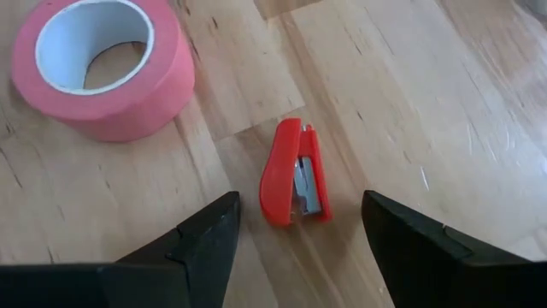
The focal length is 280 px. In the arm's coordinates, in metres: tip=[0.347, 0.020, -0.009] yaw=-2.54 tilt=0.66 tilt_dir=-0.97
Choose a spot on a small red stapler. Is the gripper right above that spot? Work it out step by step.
Small red stapler: pixel (293, 174)
Spot straight below the gripper: (304, 201)
Offset right in the image ≈ -0.005 m
Offset up in the image ≈ 0.009 m
Image right, in the arm's axes = (cos(yaw), sin(yaw)) = (cos(-2.54), sin(-2.54)) = (-0.824, -0.566)
Image up, in the arm's axes = (-sin(yaw), cos(yaw)) = (0.566, -0.824)
Move = offset right * image right + offset up * image up = -0.005 * (-0.824, -0.566) + 0.009 * (0.566, -0.824) = (0.009, -0.005) m
Goal = tip + move = (0.347, 0.020) + (0.009, -0.005) = (0.356, 0.015) m
Distance to move = sqrt(0.009^2 + (-0.005)^2) = 0.010 m
Lined up (within 0.02 m)? 0.010 < 0.02, so yes
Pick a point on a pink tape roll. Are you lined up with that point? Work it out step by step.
Pink tape roll: pixel (101, 65)
Spot straight below the gripper: (304, 201)
Offset right in the image ≈ -0.094 m
Offset up in the image ≈ 0.063 m
Image right, in the arm's axes = (cos(yaw), sin(yaw)) = (cos(-2.54), sin(-2.54)) = (-0.824, -0.566)
Image up, in the arm's axes = (-sin(yaw), cos(yaw)) = (0.566, -0.824)
Move = offset right * image right + offset up * image up = -0.094 * (-0.824, -0.566) + 0.063 * (0.566, -0.824) = (0.113, 0.001) m
Goal = tip + move = (0.347, 0.020) + (0.113, 0.001) = (0.460, 0.021) m
Distance to move = sqrt(0.113^2 + 0.001^2) = 0.113 m
Lined up (within 0.02 m)? 0.113 >= 0.02, so no
